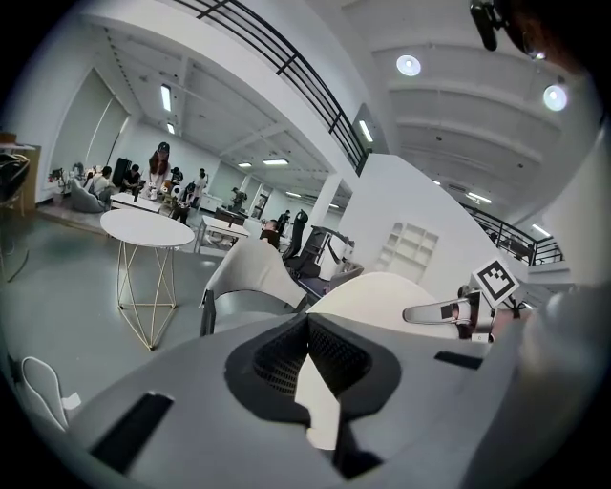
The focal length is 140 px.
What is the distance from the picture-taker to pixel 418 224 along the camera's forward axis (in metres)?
2.539

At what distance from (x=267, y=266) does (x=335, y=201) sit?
5371 millimetres

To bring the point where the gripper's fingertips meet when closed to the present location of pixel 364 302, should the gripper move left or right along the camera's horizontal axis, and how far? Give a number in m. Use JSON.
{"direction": "right", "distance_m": 0.098}

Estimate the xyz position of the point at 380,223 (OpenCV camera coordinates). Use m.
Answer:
(1.702, -0.482, 3.034)

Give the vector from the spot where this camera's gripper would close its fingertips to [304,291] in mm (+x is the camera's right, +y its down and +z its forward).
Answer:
(-14, 195, 622)

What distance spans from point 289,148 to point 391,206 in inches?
109.74

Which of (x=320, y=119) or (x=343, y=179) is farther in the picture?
(x=343, y=179)

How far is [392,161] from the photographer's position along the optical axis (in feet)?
10.073

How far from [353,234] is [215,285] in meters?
3.294

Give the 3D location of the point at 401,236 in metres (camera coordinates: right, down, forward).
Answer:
(1.992, -0.164, 2.668)

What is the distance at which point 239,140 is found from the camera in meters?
3.515

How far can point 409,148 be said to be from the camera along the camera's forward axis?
4.803 metres

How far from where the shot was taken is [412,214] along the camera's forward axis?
2.636m

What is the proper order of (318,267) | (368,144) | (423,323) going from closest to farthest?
(423,323) < (318,267) < (368,144)

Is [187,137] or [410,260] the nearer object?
[410,260]

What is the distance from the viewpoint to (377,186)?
10.577 ft

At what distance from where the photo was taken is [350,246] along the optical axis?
10.004ft

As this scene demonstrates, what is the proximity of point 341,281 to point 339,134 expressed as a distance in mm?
3257

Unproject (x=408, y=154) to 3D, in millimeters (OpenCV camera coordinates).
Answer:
(4712, -4131, 5153)

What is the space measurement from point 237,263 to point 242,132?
394.7cm

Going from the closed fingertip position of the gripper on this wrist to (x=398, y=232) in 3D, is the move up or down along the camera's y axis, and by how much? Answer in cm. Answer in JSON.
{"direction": "up", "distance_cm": 30.2}

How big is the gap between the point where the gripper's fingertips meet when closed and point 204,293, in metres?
0.473

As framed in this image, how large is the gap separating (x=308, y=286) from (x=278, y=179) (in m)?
5.149

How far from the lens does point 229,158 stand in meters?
4.901

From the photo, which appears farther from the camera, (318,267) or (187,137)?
(187,137)

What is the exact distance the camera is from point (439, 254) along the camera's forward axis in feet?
7.236

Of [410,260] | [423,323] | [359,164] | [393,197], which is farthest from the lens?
[359,164]
